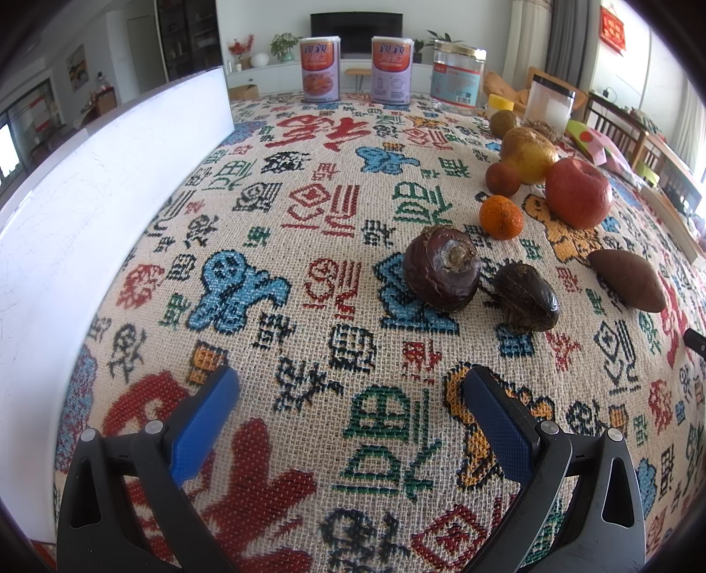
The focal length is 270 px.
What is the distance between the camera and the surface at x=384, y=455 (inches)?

3.7 inches, roughly.

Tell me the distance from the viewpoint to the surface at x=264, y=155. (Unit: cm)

24.5 centimetres or so.

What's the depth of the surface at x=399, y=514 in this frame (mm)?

That's 78 millimetres.

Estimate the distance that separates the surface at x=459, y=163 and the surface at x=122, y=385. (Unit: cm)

approx 32.1 centimetres

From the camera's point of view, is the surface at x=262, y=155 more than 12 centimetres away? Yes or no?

Yes

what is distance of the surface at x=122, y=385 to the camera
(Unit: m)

Looks like 0.104 metres.

